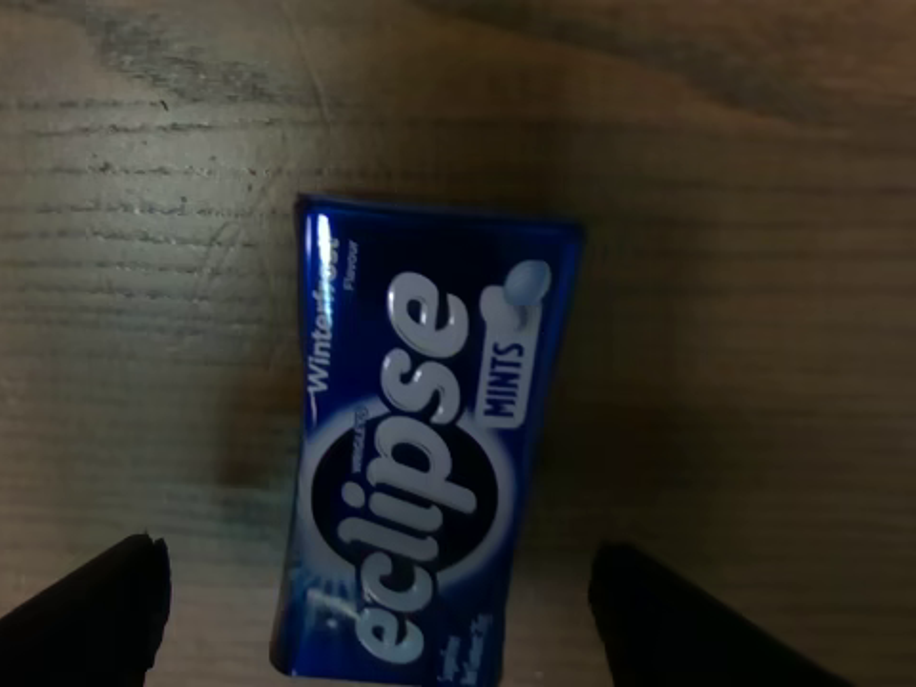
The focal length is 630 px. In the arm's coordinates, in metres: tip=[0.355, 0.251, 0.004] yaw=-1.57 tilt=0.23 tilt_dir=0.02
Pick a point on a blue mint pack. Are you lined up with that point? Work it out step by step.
Blue mint pack: at (430, 468)
Going straight down, the gripper lands at: (389, 541)
Gap right in the picture ≈ 0.006 m
Gap up in the picture ≈ 0.018 m
Picture right, in the arm's axes = (cos(yaw), sin(yaw)) = (cos(-1.57), sin(-1.57)) = (0.001, -1.000)
Picture up, in the arm's axes = (-sin(yaw), cos(yaw)) = (1.000, 0.001)
Move = gap right * picture right + gap up * picture up = 0.006 * (0.001, -1.000) + 0.018 * (1.000, 0.001) = (0.018, -0.006) m
New position = tip + move = (0.355, 0.251) + (0.018, -0.006) = (0.373, 0.245) m
Distance to move = sqrt(0.018^2 + (-0.006)^2) = 0.019 m
Lined up (within 0.02 m)? 0.019 < 0.02, so yes
